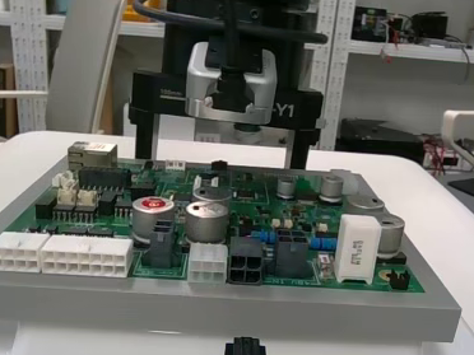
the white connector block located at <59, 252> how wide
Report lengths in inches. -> 0.6 in
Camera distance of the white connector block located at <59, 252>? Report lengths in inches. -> 7.3 in
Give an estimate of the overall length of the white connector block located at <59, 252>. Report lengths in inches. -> 1.3 in
